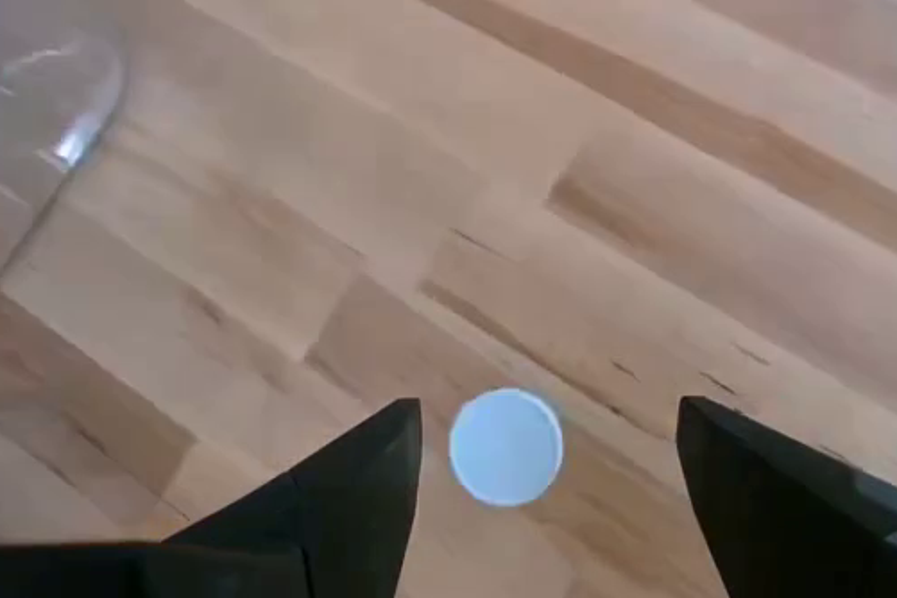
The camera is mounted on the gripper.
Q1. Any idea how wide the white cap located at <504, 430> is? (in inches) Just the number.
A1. 1.0

